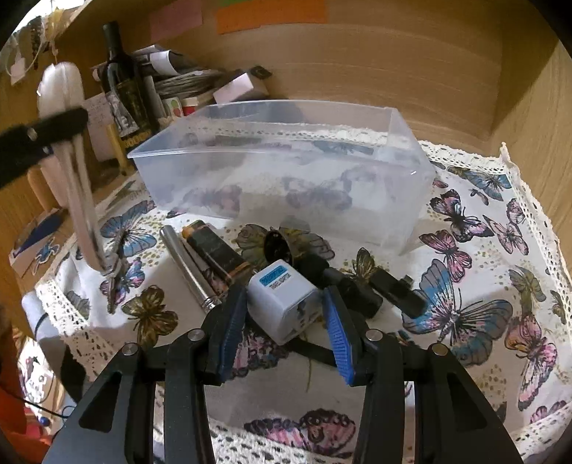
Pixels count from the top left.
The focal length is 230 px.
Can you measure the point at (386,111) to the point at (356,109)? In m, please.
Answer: 0.04
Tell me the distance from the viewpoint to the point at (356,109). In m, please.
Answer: 0.24
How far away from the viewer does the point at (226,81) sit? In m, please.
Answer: 0.31
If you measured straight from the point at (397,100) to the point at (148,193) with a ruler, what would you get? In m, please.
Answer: 0.41
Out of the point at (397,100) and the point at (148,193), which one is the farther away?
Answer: point at (397,100)
